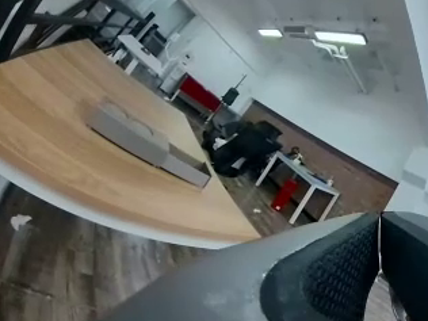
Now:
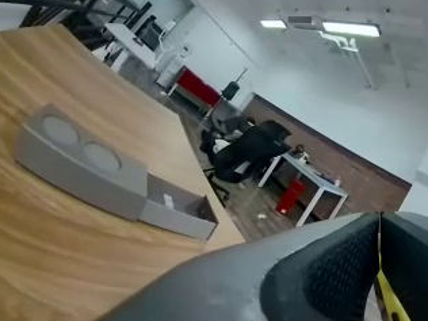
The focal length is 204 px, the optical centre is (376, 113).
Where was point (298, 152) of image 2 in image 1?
[293, 153]
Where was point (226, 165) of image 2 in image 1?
[225, 161]
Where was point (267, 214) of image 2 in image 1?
[262, 209]
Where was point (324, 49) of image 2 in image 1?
[317, 56]
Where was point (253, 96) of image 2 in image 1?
[252, 102]
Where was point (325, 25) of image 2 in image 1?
[317, 34]
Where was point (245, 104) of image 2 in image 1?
[245, 110]
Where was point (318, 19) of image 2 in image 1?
[311, 29]
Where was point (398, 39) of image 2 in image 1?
[385, 47]
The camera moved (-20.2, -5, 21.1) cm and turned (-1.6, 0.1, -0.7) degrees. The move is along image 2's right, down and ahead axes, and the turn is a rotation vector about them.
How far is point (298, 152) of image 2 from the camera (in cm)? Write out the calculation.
Same point in image 1: (293, 153)
Lens distortion: small
Without the rotation = (293, 153) rotated by (1.6, -0.1, 0.7) degrees = (293, 146)
Disparity in y = 146 − 152 = -6 px, too small to triangulate
Depth ≈ 365.9 cm
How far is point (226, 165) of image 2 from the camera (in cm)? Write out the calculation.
Same point in image 1: (225, 161)
Lens distortion: too large to triangulate
Depth ≈ 155.4 cm
